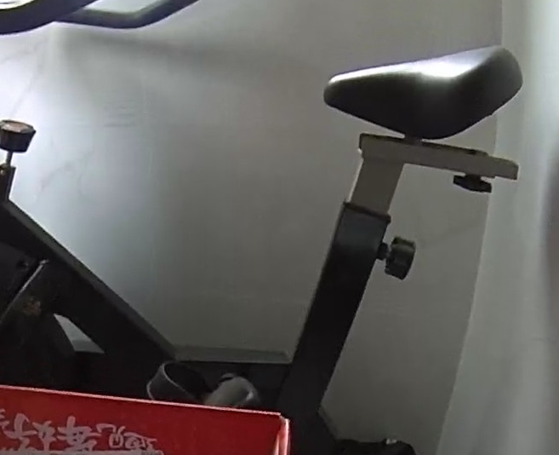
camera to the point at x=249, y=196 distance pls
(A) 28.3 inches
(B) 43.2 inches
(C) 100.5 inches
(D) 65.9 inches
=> (B)
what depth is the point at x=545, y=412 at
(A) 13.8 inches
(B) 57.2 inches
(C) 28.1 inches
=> (C)
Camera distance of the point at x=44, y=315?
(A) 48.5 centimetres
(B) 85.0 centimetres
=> (B)
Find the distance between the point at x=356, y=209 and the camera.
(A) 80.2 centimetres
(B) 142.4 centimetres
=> (A)
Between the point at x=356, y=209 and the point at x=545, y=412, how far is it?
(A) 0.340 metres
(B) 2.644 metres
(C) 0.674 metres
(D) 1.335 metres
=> (A)
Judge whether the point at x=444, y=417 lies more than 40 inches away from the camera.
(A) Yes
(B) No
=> (A)
